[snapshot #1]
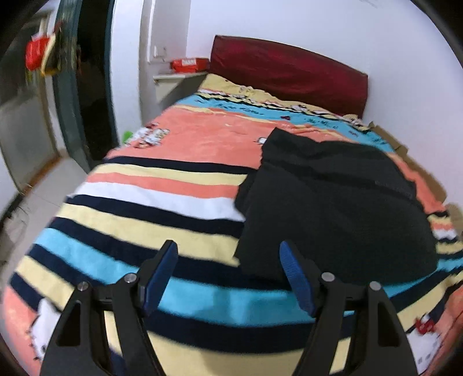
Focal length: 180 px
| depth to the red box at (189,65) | 108.9 cm. |
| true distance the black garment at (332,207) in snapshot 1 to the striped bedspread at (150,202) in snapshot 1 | 29.7 cm. |
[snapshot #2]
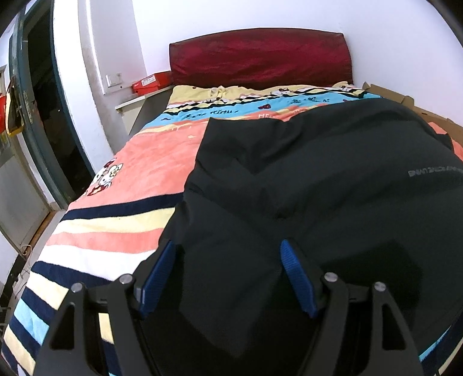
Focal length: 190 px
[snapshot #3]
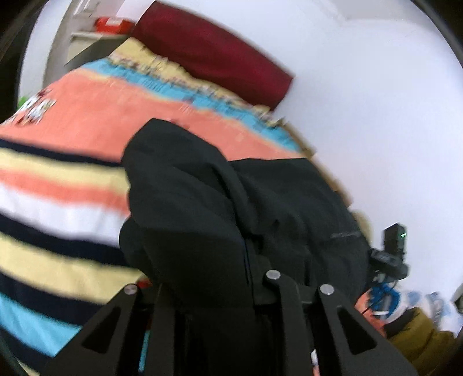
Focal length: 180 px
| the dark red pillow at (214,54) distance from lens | 104.6 cm. |
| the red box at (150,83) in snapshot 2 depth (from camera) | 107.9 cm. |
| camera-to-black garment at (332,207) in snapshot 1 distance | 20.1 cm. |
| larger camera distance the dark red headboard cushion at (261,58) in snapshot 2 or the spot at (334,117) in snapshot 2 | The dark red headboard cushion at (261,58) in snapshot 2. |
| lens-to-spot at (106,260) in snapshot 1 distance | 20.7 cm. |
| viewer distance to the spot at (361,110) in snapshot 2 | 14.8 cm. |
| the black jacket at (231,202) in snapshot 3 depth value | 12.3 cm. |
